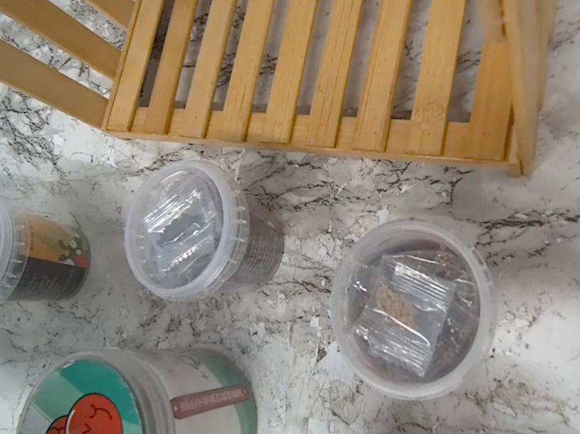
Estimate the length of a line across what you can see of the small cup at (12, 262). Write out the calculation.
True size ≈ 5.6 cm
Opposite edges: (12, 206), (12, 300)
Size in the image = 300 - 206 = 94 px
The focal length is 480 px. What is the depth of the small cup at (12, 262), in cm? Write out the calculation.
Depth = focal length * true size / size in the image = 480 * 5.6 / 94 = 28.6 cm
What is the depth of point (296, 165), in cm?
30.2
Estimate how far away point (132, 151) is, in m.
0.355
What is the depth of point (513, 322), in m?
0.241
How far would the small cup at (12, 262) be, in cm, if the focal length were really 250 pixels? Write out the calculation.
Depth = focal length * true size / size in the image = 250 * 5.6 / 94 = 14.9 cm
